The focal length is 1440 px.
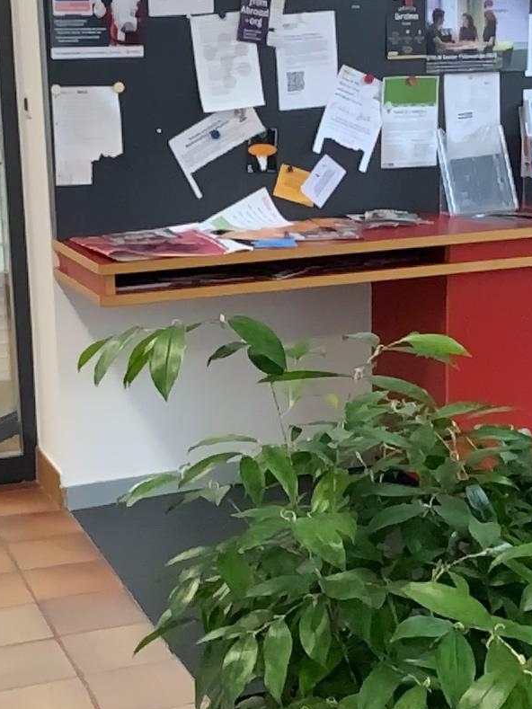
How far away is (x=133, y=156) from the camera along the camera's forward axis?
450 centimetres

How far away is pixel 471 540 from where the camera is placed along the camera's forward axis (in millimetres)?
1916

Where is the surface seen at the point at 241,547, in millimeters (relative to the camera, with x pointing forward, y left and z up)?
(1896, 32, -255)

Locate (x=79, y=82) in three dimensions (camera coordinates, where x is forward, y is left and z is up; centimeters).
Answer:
(440, 57, 84)

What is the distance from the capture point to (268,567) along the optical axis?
6.19ft

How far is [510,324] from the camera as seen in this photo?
15.1 ft

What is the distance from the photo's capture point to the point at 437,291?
4557 mm

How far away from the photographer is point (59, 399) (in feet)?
15.1

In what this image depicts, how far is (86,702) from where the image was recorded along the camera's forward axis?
331 centimetres

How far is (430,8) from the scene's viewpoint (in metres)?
4.74

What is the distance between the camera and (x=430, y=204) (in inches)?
189
